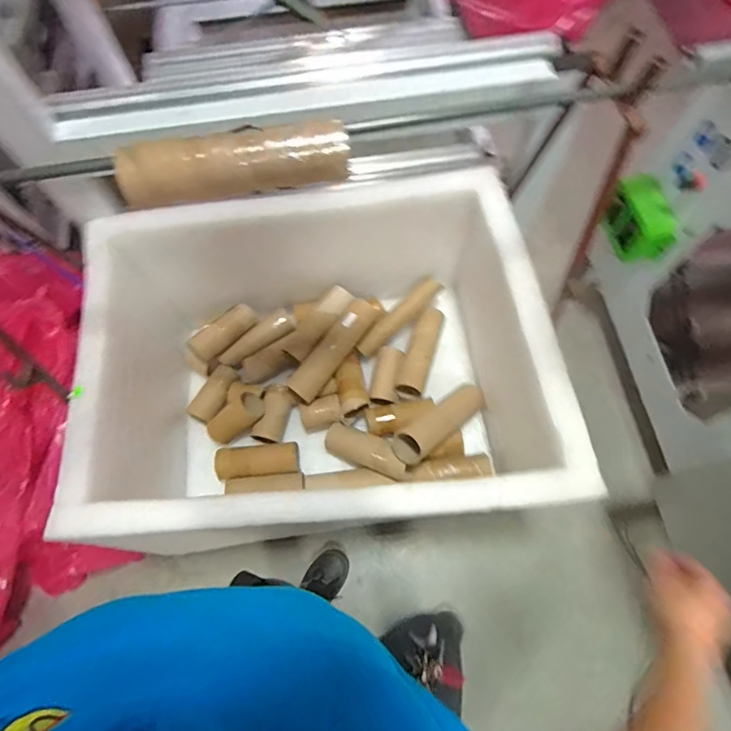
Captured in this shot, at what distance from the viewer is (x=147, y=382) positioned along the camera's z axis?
108.0 centimetres

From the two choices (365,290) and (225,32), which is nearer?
(365,290)

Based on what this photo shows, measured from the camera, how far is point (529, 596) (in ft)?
3.960

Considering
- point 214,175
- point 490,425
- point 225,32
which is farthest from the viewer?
point 225,32

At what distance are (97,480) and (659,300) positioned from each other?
1409 mm

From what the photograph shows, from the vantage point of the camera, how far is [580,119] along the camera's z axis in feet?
3.381

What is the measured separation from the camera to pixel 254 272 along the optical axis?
1.218 metres

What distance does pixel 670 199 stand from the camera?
1.055m

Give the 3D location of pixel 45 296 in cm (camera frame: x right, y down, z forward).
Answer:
(-86.8, -18.8, 125.0)

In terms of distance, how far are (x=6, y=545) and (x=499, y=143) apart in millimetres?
1756

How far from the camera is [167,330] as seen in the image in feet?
3.657

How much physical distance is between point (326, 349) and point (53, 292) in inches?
30.08

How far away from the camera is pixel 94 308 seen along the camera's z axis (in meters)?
1.013

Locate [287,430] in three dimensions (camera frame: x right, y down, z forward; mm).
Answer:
(-213, 177, 1267)

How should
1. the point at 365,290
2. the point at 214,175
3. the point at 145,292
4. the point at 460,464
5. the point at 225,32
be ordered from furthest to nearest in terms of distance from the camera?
the point at 225,32, the point at 365,290, the point at 460,464, the point at 145,292, the point at 214,175

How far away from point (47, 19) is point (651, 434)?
1976 millimetres

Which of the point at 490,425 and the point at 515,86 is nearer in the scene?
the point at 515,86

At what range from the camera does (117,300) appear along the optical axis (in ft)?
3.420

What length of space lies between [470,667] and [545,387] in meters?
0.765

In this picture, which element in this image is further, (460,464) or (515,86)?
(460,464)

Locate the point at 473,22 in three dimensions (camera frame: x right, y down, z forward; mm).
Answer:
(431, -1363, 1833)

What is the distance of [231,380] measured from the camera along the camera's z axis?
1.316m

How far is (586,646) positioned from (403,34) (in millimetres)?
1935
